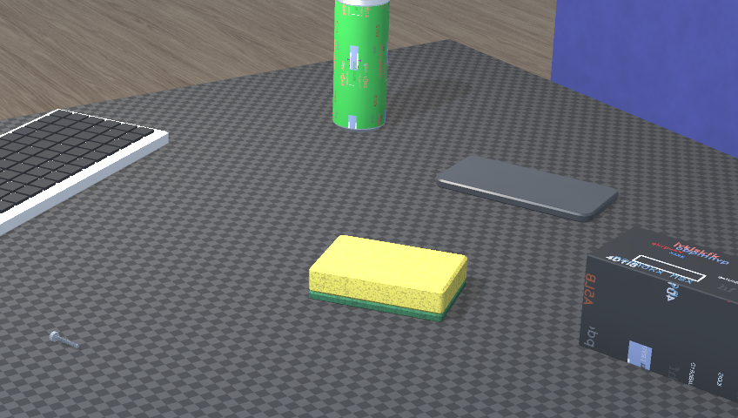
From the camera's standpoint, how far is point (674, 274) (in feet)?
3.366

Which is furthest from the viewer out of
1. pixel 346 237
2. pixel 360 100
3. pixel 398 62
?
pixel 398 62

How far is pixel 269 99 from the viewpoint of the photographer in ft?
5.123

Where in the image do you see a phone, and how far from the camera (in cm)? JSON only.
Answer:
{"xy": [528, 188], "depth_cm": 133.3}

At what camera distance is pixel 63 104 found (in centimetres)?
383.9

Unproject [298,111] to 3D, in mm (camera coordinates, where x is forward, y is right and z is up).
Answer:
(1529, -72, 99)

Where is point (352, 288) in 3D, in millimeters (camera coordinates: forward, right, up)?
(1122, -12, -60)

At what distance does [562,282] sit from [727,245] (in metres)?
0.169

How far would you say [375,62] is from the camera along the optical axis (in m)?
1.450

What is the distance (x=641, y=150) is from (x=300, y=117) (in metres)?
0.342

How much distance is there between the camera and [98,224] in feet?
4.119

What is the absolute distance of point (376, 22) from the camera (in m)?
1.434

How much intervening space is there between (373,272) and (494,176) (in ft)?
0.886

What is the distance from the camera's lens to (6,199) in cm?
125.5

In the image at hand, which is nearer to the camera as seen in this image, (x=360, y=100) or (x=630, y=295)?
(x=630, y=295)

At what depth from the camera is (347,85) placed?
57.42 inches

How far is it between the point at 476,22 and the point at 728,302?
3.711m

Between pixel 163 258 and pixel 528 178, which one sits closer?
pixel 163 258
